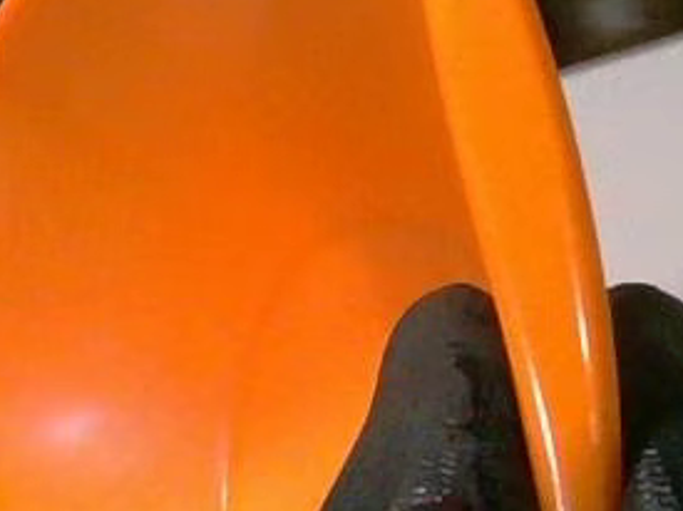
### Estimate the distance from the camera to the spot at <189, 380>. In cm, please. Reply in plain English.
The camera's distance to the spot at <189, 380> comes out to 20.3 centimetres.

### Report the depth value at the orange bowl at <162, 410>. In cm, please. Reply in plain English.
From the viewpoint of this photo, the orange bowl at <162, 410> is 20.6 centimetres away.

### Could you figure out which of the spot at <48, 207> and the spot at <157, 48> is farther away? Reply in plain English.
Comparing the spot at <48, 207> with the spot at <157, 48>, the object at greater depth is the spot at <48, 207>.

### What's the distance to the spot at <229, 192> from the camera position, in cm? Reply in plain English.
The spot at <229, 192> sits 18.3 centimetres from the camera.

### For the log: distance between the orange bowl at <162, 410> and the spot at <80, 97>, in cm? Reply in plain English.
The orange bowl at <162, 410> and the spot at <80, 97> are 6.3 centimetres apart.

